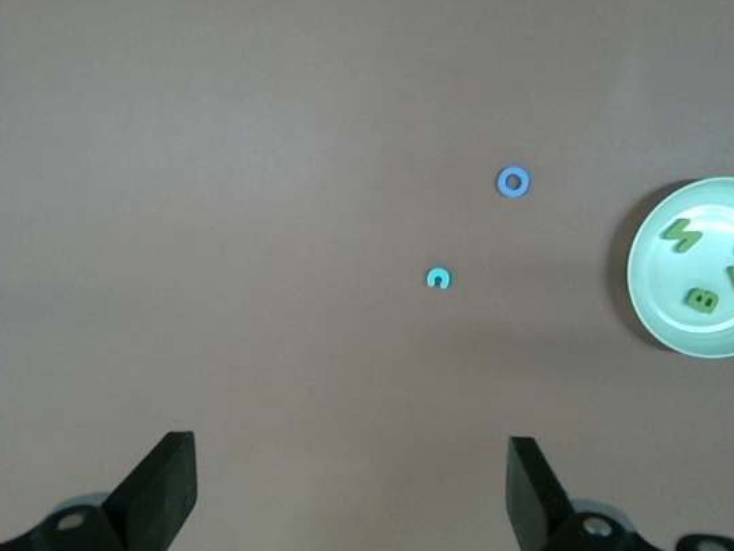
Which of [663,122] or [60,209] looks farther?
[60,209]

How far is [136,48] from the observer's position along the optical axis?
0.59 meters

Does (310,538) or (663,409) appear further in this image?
(310,538)

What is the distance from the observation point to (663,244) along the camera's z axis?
57.5 cm

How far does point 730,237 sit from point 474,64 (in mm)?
343

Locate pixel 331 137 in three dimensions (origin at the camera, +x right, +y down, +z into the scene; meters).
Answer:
(-0.039, -0.154, 0.587)

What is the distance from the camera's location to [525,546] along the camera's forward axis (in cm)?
12.8

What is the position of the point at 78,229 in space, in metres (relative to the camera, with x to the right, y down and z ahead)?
(-0.333, -0.054, 0.619)

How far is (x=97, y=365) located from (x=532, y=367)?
0.51 meters

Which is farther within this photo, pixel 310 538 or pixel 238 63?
pixel 310 538

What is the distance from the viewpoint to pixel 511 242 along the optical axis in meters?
0.59

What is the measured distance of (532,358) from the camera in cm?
61.0

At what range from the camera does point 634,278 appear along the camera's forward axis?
0.57 metres

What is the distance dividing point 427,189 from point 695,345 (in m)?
0.35

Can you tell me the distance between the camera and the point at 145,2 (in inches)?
22.74

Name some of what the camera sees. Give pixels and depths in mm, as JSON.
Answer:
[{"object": "small teal letter", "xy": [438, 279], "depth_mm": 600}, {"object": "green plate", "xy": [655, 304], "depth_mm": 583}]

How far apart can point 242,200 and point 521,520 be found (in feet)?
1.72

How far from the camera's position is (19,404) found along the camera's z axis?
2.149 ft
